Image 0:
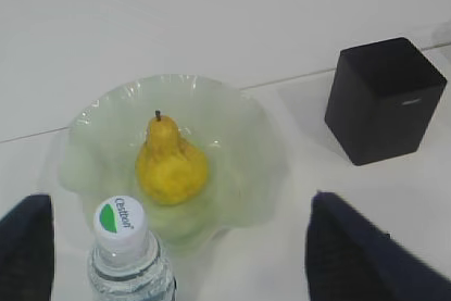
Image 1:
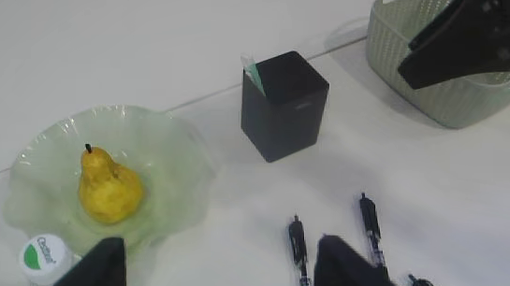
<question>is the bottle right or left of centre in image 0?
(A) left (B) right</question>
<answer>(A)</answer>
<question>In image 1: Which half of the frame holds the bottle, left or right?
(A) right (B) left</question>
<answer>(B)</answer>
